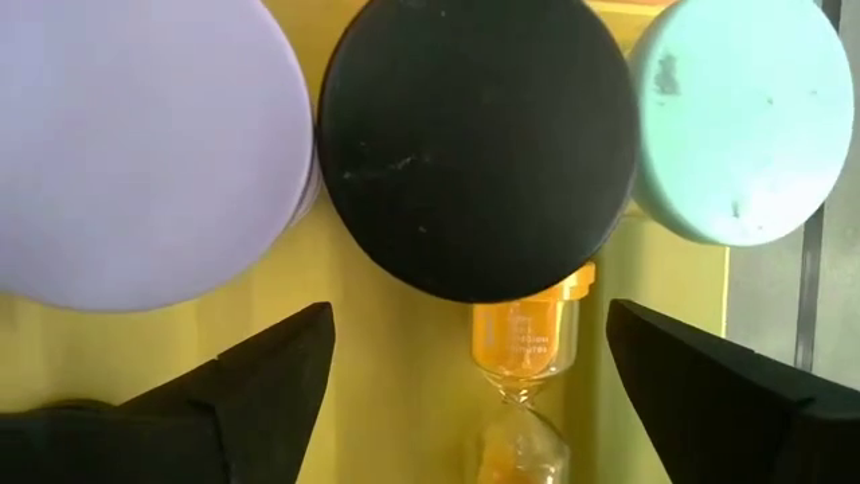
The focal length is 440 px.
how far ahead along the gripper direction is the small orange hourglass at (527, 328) About 2.1 cm.
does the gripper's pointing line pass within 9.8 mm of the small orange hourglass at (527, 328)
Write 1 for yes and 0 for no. 0
